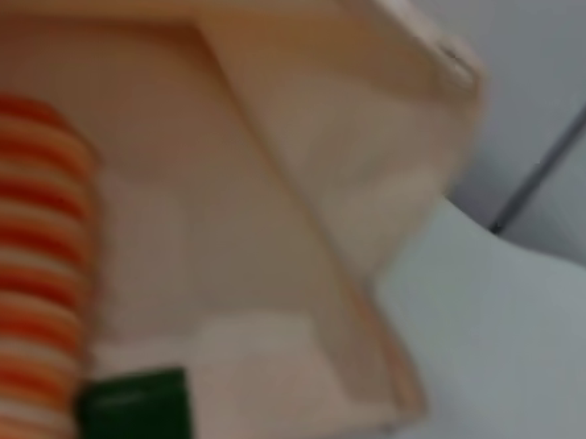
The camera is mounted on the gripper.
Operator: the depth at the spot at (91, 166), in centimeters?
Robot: Approx. 31 cm.
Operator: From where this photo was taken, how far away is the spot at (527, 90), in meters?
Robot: Approx. 0.37 m.
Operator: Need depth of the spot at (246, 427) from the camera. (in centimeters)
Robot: Approx. 27 cm.
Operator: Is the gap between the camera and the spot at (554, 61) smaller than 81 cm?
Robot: Yes.
